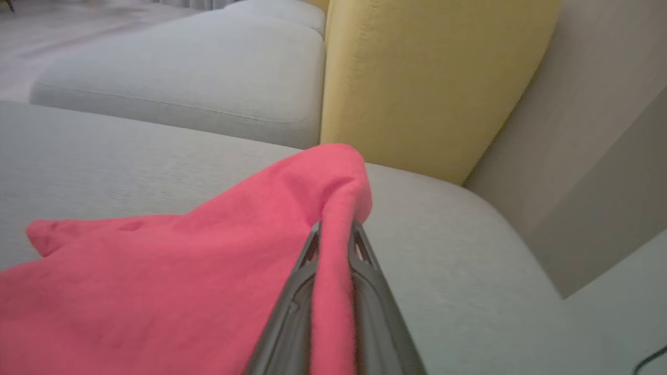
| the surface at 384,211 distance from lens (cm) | 29.1 |
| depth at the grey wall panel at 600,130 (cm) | 31.2 |
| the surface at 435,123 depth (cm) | 43.2 |
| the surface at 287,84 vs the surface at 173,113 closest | surface at 173,113 |
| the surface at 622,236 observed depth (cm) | 41.5 |
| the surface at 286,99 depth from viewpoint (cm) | 55.1 |
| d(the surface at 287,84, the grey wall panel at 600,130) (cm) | 56.8 |
